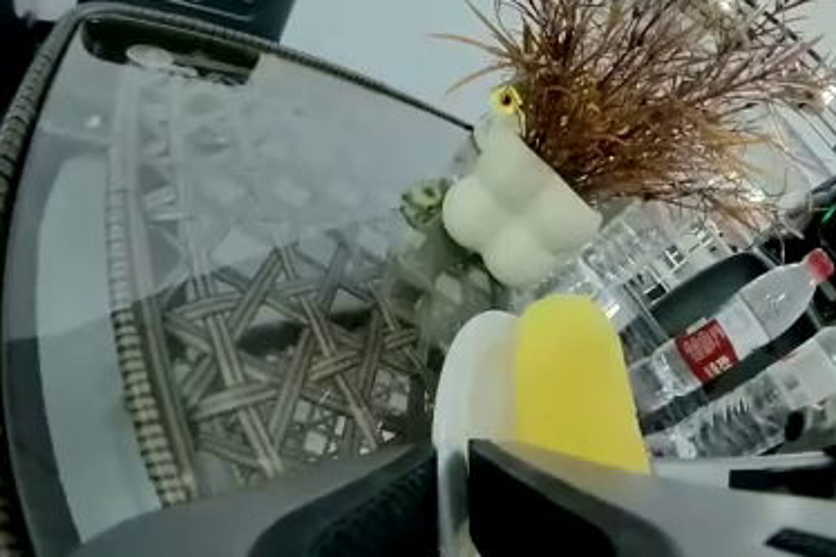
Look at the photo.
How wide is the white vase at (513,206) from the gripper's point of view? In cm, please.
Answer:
8.5 cm.
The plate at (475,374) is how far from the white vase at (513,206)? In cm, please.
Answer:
11.6 cm.
